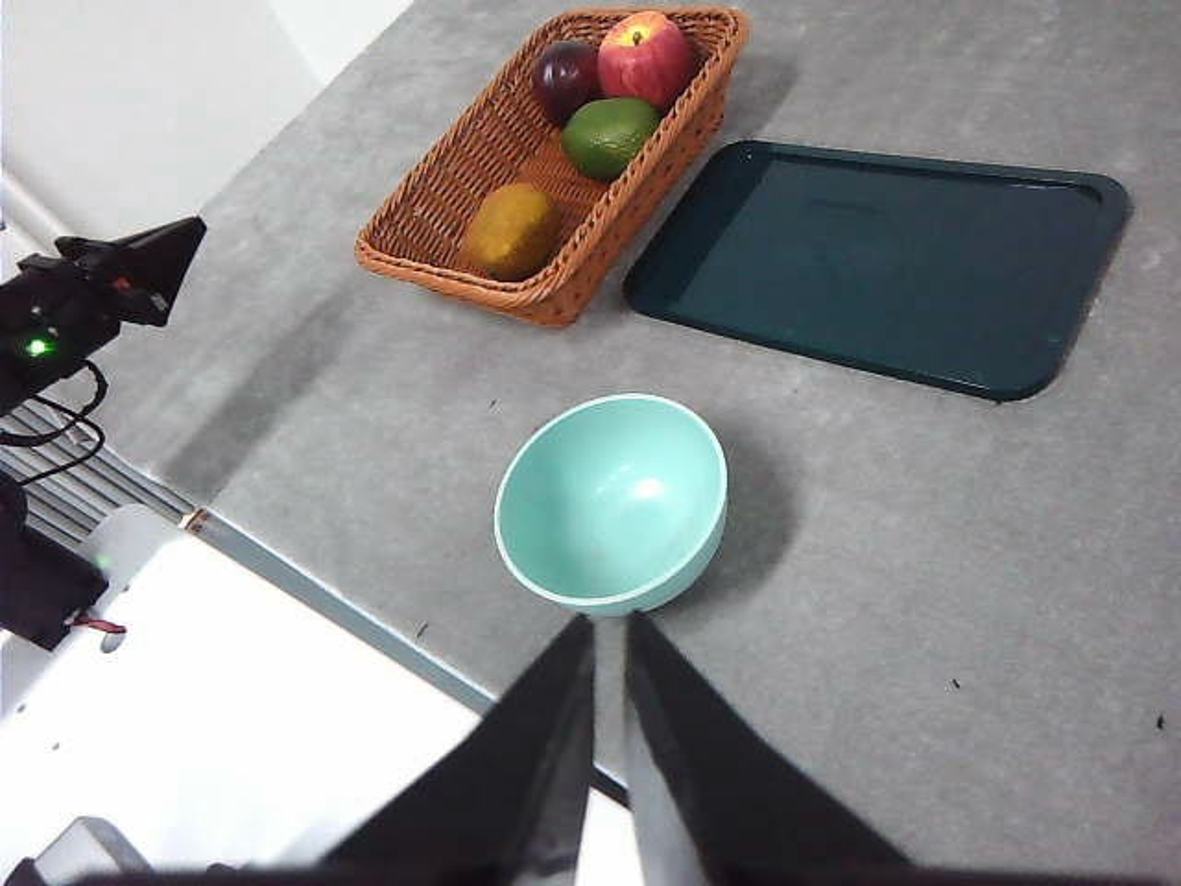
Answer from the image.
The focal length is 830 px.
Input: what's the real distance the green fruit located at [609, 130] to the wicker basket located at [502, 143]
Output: 119 mm
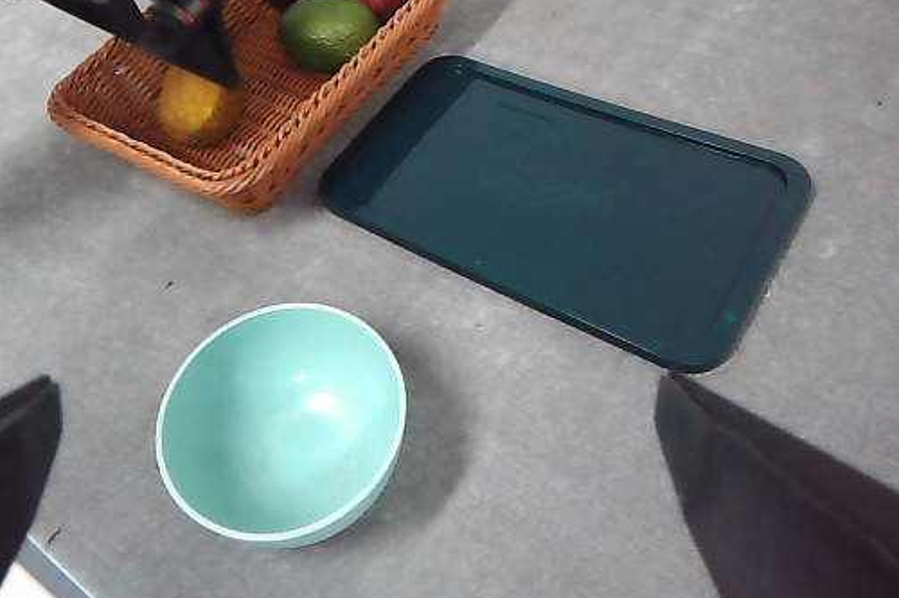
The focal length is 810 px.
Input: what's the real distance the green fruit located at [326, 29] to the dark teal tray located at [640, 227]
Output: 247 mm
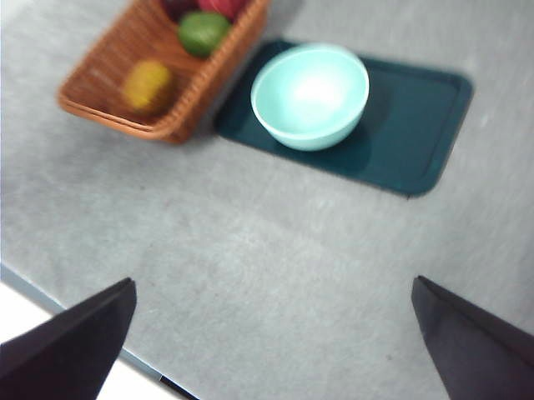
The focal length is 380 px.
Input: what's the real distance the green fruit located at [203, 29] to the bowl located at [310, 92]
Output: 158 mm
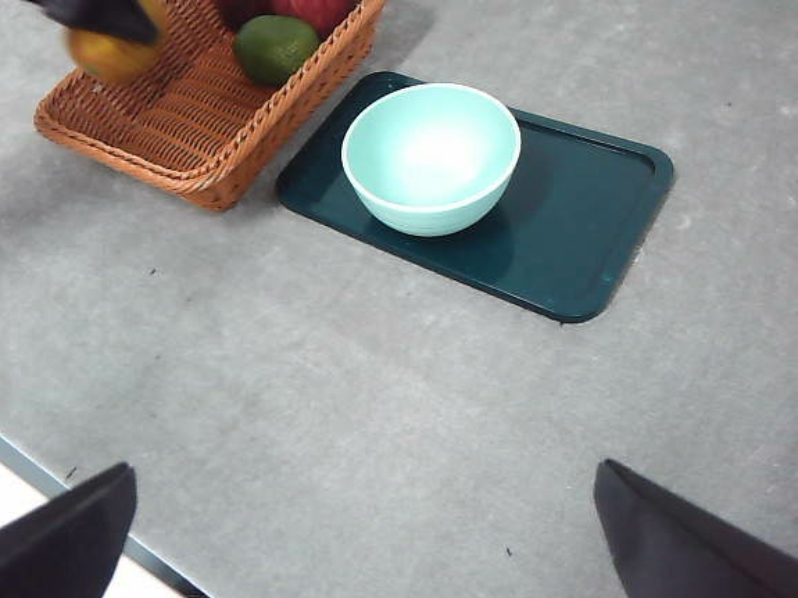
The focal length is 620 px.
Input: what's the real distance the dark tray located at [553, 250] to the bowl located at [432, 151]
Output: 119 mm
